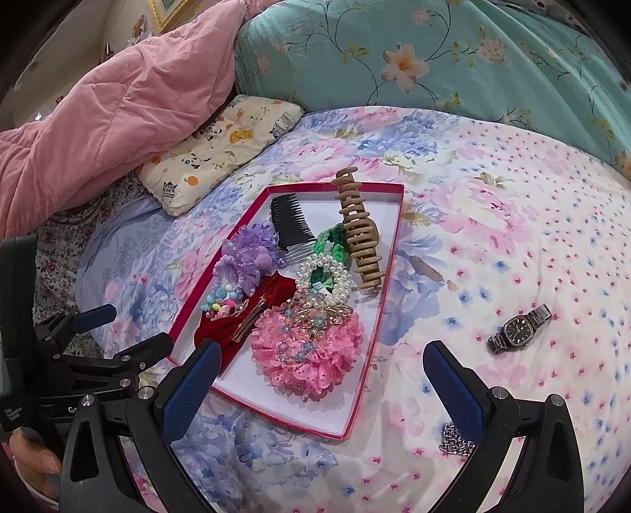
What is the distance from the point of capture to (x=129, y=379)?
9.7 centimetres

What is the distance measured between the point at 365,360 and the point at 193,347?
0.186 m

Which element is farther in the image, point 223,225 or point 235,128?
point 235,128

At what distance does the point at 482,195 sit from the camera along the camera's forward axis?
271 mm

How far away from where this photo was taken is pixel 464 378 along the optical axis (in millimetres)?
73

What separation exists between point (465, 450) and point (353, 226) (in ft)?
0.739

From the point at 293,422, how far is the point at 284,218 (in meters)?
0.254

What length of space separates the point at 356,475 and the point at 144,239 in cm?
56.2

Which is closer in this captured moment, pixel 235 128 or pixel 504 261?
pixel 504 261

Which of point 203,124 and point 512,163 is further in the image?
point 203,124

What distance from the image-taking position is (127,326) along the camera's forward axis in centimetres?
26.9

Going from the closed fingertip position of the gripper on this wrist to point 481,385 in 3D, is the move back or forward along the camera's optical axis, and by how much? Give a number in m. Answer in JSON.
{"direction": "back", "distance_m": 0.062}

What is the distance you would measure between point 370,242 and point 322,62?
49.7cm

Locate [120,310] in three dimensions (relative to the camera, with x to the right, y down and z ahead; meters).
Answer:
(-0.316, 0.063, 0.285)

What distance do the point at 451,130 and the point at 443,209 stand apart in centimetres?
22.5

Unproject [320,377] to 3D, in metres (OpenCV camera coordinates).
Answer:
(0.000, 0.079, 0.168)

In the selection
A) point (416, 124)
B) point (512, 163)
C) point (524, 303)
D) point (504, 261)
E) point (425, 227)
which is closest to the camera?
point (524, 303)

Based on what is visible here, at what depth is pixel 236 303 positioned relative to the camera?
0.251 meters

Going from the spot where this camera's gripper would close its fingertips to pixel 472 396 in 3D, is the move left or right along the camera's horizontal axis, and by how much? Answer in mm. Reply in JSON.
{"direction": "right", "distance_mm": 52}

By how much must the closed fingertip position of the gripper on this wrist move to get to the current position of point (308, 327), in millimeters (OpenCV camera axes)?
(-11, 10, 65)

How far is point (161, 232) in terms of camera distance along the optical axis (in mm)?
440

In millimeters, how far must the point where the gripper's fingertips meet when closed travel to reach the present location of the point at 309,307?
87

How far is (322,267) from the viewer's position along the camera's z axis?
0.242m

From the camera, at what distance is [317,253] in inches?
10.20

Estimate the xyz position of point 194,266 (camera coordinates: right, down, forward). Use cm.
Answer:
(-18.7, -0.6, 32.7)

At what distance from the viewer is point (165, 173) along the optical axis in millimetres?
438

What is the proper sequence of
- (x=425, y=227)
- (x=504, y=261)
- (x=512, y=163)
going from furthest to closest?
(x=512, y=163) → (x=425, y=227) → (x=504, y=261)
